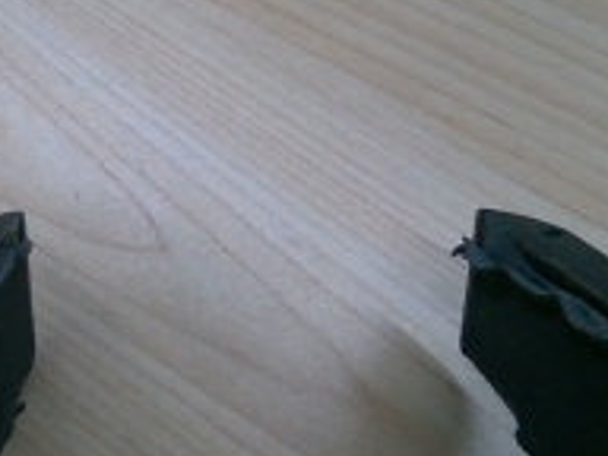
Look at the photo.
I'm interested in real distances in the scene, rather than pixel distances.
The point at (x=144, y=178) and the point at (x=102, y=378) are 1.4 inches apart.
In this photo, of the point at (x=102, y=378) and the point at (x=517, y=52), the more distant one is the point at (x=517, y=52).
The point at (x=517, y=52) and the point at (x=283, y=166) sit about 2.5 inches from each other.
The range from the camera to the point at (x=207, y=258) is 4.5 inches.
